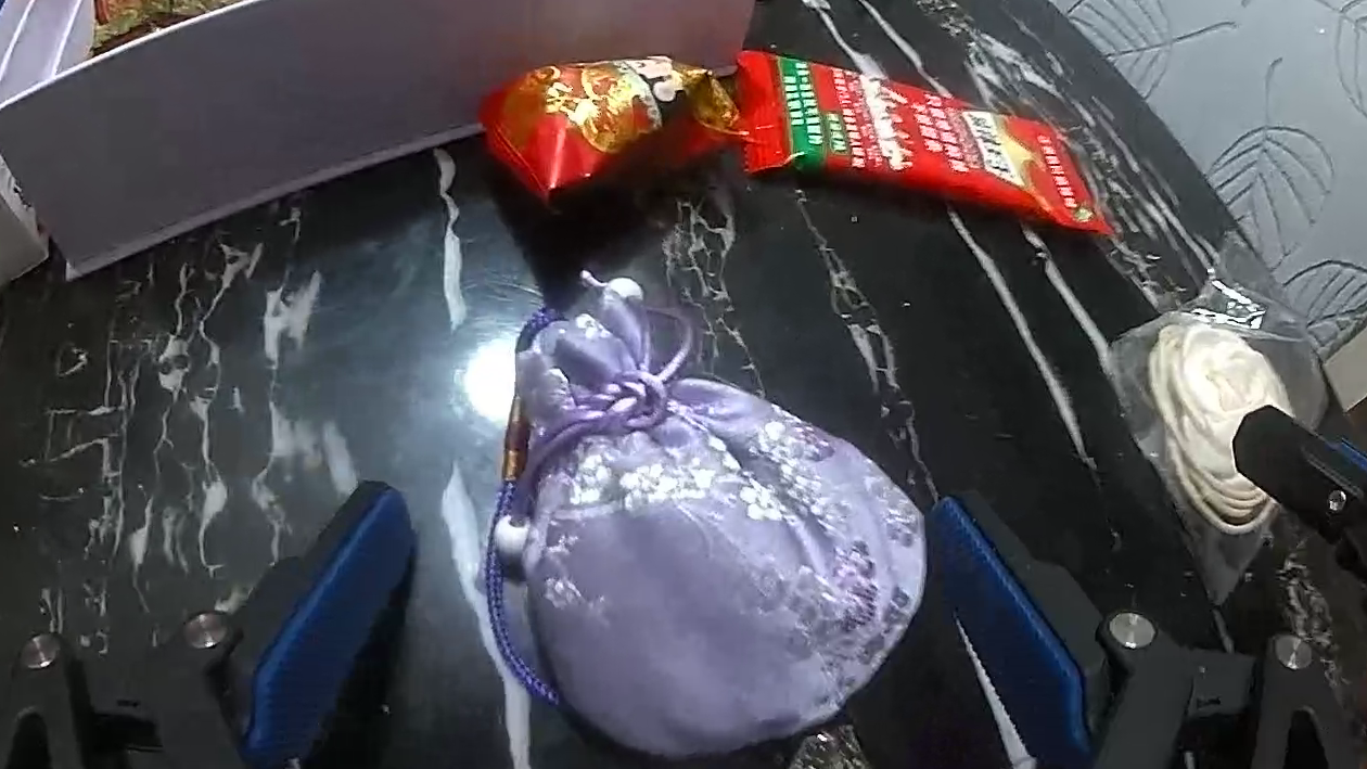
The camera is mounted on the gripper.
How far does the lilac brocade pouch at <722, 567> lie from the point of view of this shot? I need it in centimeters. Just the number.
8.6

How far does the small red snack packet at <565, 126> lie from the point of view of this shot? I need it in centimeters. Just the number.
14.3

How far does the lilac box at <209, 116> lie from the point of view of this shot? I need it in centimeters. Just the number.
12.8

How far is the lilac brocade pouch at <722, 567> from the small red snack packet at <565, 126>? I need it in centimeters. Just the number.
9.9

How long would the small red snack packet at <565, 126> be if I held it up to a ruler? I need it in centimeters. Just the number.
6.0

